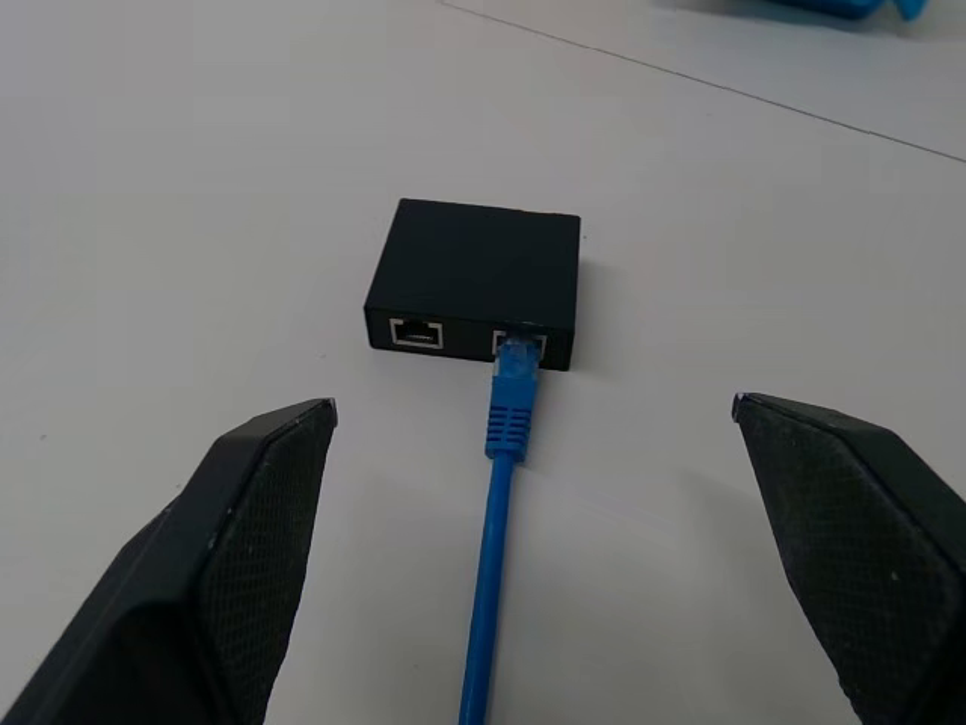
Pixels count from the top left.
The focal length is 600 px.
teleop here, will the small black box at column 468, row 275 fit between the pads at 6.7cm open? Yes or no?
yes
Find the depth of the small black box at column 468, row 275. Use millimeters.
about 156mm
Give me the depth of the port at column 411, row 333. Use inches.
about 6.1in
